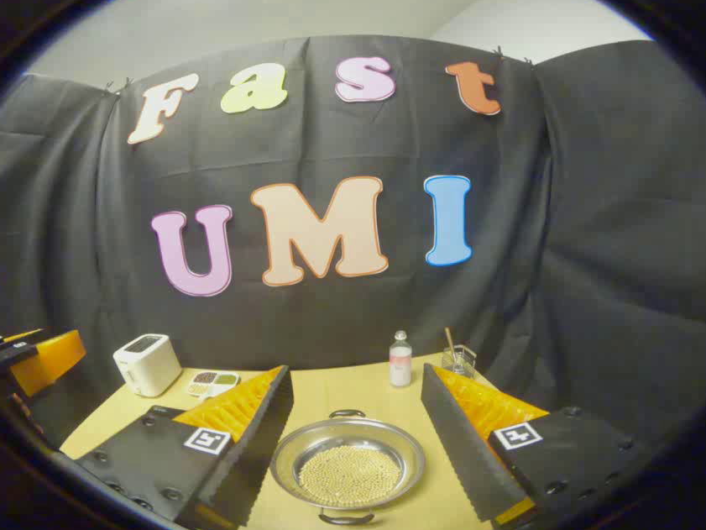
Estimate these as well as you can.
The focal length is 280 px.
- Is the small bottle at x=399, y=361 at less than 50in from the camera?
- yes
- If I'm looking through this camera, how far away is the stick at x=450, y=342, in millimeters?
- ~725mm
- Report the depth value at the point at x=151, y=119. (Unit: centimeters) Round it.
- ~57cm
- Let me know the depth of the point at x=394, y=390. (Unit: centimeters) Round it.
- ~68cm
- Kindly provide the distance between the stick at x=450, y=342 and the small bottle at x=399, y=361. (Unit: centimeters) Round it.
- ~17cm
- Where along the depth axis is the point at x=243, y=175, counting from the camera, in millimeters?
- ~705mm
